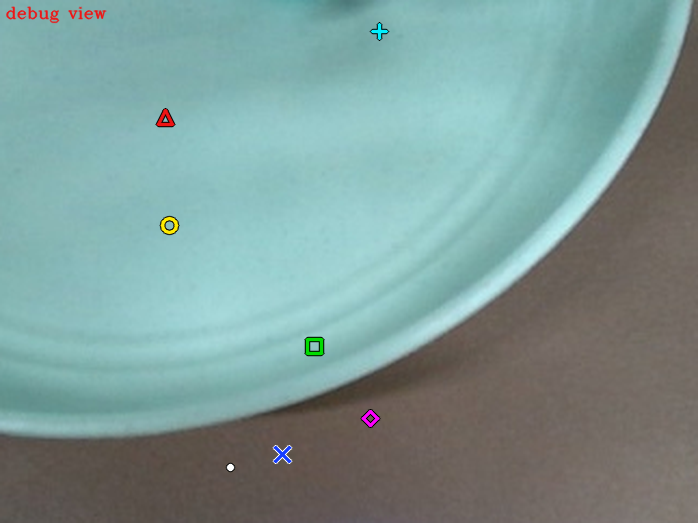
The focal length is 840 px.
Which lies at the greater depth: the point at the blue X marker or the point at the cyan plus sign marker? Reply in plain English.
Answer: The point at the cyan plus sign marker.
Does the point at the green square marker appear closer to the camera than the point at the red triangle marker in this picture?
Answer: Yes
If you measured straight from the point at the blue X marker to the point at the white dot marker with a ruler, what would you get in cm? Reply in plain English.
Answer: Somewhere around 0.9 centimeters.
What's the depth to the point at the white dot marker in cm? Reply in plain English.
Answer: Roughly 14.1 centimeters from the viewpoint.
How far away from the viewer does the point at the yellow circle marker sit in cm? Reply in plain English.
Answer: I'd say 15.0 centimeters.
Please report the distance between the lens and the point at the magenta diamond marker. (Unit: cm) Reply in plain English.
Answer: That's 14.4 centimeters.
